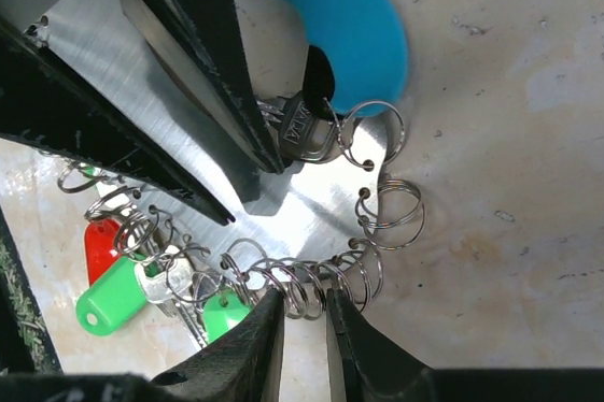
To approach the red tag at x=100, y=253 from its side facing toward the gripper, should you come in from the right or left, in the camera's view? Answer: right
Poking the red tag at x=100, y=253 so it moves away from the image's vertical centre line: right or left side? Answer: right
